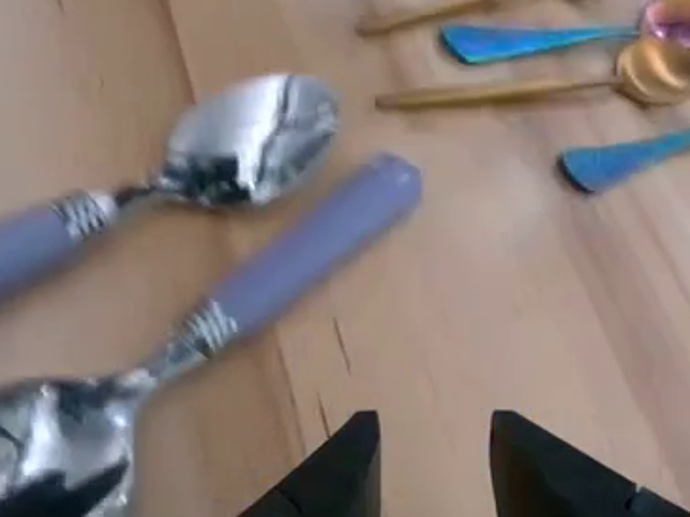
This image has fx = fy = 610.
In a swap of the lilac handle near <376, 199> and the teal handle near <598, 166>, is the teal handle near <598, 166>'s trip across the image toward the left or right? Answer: left
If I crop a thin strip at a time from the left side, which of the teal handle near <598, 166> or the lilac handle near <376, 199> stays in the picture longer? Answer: the teal handle
